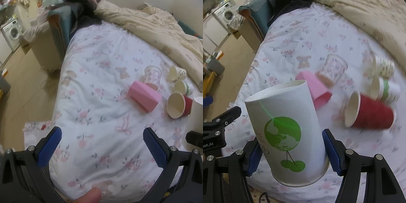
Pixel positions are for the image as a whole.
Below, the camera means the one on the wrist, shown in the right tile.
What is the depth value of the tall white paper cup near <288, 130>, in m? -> 0.069m
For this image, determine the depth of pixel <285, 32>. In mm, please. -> 425mm
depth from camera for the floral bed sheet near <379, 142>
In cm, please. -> 22.5cm
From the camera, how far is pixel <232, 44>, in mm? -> 1483mm
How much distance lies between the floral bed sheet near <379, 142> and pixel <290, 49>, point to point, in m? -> 0.434m
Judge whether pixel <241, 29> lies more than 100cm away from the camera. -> no
